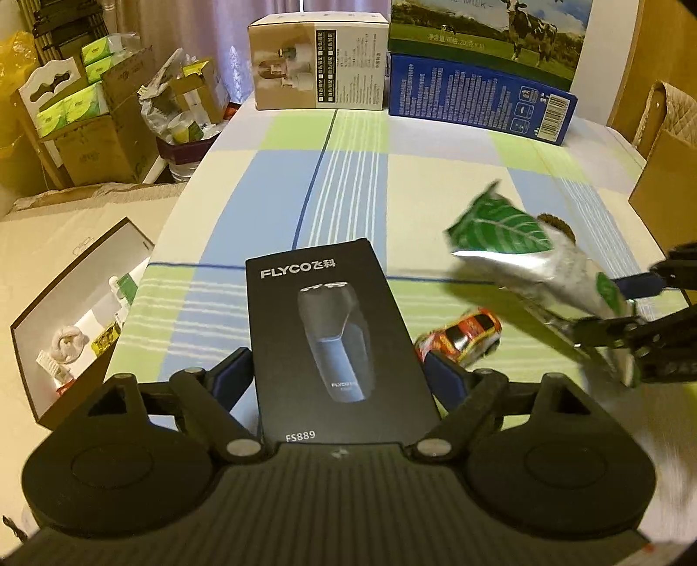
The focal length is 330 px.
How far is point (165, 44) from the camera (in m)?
1.054
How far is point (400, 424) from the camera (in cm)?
11.5
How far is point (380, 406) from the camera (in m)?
0.120
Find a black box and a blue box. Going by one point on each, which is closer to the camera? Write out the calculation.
Black box: at (337, 368), depth ≈ 13.0 cm
Blue box: at (431, 89), depth ≈ 36.5 cm
Comparison: 13.0 < 36.5
Closer: black box
